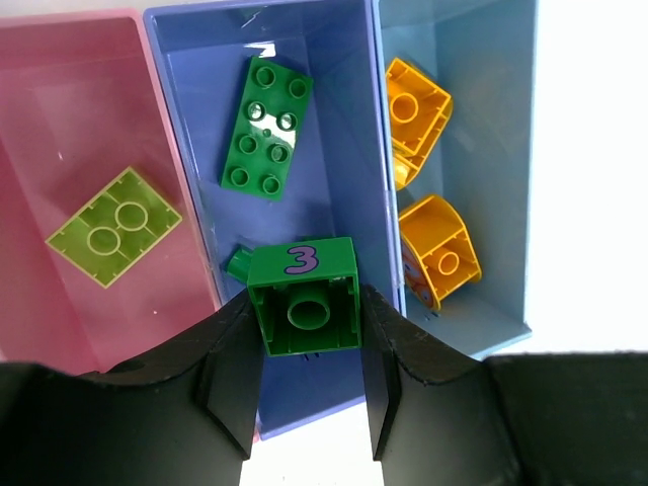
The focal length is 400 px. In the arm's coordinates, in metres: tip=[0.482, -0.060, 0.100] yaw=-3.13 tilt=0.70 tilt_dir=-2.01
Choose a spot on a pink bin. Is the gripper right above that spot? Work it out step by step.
Pink bin: pixel (84, 115)
Going straight down, the gripper lands at: (311, 291)
Error right in the picture ~ -0.080 m
Error up in the picture ~ 0.066 m
Picture right, in the arm's axes = (cos(yaw), sin(yaw)) = (cos(-3.13), sin(-3.13)) = (-1.000, -0.012)
Picture up, in the arm's axes = (-sin(yaw), cos(yaw)) = (0.012, -1.000)
Move = error right * picture right + error up * picture up = -0.080 * (-1.000, -0.012) + 0.066 * (0.012, -1.000) = (0.081, -0.065) m
Target = tip + move = (0.482, -0.060) + (0.081, -0.065) = (0.563, -0.125) m
Distance to move = sqrt(0.081**2 + (-0.065)**2) = 0.104 m
Lined up (within 0.02 m)? 0.104 >= 0.02, so no
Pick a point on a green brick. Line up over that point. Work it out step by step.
Green brick: pixel (108, 235)
Going straight down, the gripper lands at: (311, 291)
Error right in the picture ~ -0.075 m
Error up in the picture ~ 0.015 m
Picture right, in the arm's axes = (cos(yaw), sin(yaw)) = (cos(-3.13), sin(-3.13)) = (-1.000, -0.012)
Picture up, in the arm's axes = (-sin(yaw), cos(yaw)) = (0.012, -1.000)
Move = error right * picture right + error up * picture up = -0.075 * (-1.000, -0.012) + 0.015 * (0.012, -1.000) = (0.075, -0.014) m
Target = tip + move = (0.482, -0.060) + (0.075, -0.014) = (0.557, -0.074) m
Distance to move = sqrt(0.075**2 + (-0.014)**2) = 0.076 m
Lined up already (within 0.02 m)? 0.076 >= 0.02, so no
